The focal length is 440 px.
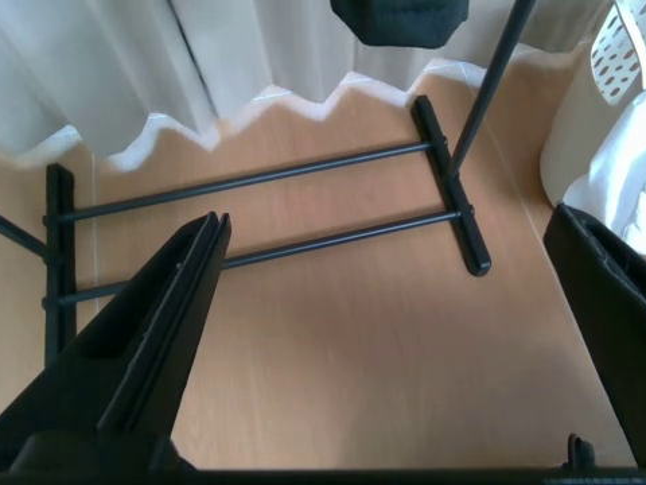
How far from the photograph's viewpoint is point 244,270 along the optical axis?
0.844 metres

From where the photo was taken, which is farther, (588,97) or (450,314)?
(450,314)

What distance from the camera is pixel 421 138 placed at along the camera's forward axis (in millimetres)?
939

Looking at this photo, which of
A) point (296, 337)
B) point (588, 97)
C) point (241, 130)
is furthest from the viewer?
point (241, 130)

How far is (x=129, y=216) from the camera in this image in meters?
0.899

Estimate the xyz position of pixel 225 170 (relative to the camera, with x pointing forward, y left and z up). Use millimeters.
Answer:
(935, 200, 150)

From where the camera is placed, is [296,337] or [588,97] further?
[296,337]

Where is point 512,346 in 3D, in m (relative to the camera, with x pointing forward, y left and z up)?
(0.762, -0.338, -0.186)

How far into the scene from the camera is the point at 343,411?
2.411 feet

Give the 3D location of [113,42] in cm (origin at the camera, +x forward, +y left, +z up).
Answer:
(77.0, 35.3, 33.9)

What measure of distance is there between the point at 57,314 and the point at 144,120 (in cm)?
41.0

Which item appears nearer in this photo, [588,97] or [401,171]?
[588,97]

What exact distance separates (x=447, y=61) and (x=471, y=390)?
2.367 ft

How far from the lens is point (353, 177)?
91.4cm

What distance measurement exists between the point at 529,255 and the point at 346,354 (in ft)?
1.320

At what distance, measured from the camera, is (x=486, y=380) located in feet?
2.430

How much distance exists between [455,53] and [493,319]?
0.598m

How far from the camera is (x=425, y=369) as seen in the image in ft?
2.472

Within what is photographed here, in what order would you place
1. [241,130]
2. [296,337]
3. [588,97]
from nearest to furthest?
[588,97], [296,337], [241,130]

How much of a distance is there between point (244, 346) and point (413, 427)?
0.320m

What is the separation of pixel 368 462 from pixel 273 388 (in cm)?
19.5

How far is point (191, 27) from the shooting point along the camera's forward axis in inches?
28.56

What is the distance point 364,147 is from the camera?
94.5 centimetres
